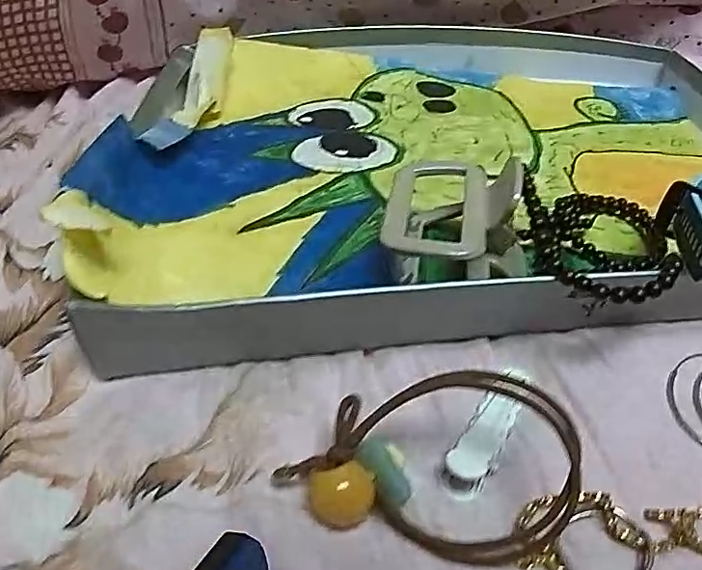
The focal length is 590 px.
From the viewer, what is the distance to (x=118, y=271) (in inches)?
8.76

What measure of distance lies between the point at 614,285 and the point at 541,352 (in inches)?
1.40

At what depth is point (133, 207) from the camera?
255 mm

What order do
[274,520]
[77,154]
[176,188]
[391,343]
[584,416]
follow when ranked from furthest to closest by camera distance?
[77,154]
[176,188]
[391,343]
[584,416]
[274,520]

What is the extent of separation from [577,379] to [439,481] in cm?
6.4

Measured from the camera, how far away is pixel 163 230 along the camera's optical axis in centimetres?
25.8

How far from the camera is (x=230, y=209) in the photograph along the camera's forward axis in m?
0.273

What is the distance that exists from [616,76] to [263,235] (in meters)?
0.289

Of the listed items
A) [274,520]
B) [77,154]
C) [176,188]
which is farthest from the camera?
[77,154]

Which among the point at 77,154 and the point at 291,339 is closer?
the point at 291,339

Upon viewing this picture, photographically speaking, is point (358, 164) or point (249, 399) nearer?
point (249, 399)

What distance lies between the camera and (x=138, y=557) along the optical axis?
145 millimetres

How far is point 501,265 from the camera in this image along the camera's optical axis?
21.3 cm

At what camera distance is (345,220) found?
0.862 ft

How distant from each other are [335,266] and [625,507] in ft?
0.465

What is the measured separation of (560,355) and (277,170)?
6.74 inches

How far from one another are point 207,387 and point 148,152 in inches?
5.85

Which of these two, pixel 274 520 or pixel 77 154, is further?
pixel 77 154

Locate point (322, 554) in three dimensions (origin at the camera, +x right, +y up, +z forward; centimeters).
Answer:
(-1.0, -6.9, 14.5)

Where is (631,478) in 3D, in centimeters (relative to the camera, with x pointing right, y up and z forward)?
(8.5, -5.9, 16.0)

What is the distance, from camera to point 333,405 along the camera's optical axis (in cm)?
18.6

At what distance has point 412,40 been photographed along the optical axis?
1.226 feet

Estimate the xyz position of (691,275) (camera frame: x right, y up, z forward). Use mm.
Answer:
(114, 6, 178)
